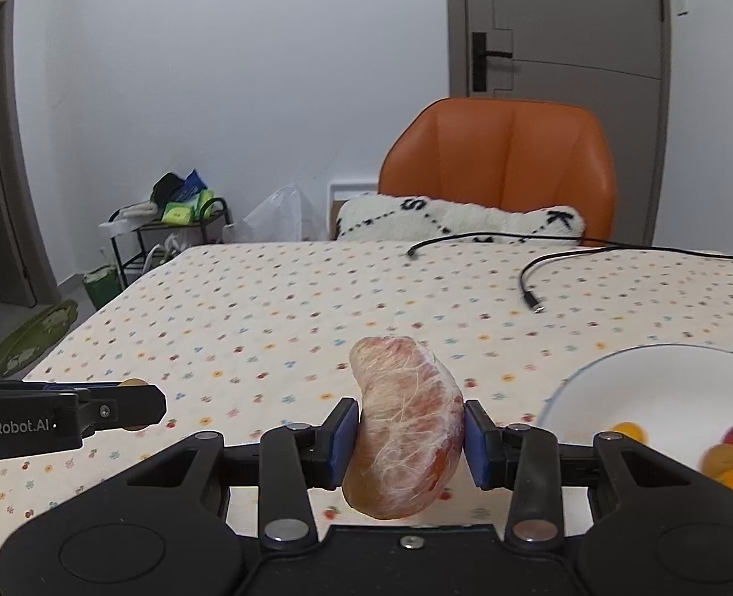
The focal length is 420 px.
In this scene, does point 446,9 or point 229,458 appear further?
point 446,9

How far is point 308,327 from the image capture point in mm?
344

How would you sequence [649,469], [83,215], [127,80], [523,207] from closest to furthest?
[649,469] < [523,207] < [127,80] < [83,215]

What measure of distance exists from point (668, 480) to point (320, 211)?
5.734 ft

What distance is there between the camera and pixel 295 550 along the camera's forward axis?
53 millimetres

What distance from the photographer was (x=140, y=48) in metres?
1.587

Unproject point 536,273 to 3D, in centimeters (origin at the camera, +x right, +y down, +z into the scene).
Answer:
(16.8, -2.6, 39.9)

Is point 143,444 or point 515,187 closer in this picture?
point 143,444

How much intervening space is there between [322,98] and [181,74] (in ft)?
2.348

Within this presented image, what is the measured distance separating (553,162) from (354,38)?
1.113 m

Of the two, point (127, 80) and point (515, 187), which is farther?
point (127, 80)

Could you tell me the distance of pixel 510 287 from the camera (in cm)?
37.4

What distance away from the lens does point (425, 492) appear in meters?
0.110

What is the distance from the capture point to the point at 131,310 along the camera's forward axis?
40.1 centimetres

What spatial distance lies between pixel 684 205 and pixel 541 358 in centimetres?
141.5

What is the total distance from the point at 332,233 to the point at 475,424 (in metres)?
1.642

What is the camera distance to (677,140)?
1.207 meters

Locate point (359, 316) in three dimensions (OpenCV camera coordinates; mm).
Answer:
(-6, 15, 352)

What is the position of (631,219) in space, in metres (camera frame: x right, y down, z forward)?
(1.090, -0.336, 1.497)

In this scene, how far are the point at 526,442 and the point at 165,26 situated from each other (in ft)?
7.133

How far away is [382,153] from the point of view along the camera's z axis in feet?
5.350

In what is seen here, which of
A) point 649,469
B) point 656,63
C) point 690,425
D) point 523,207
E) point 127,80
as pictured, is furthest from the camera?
point 127,80

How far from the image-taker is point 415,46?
4.602 ft
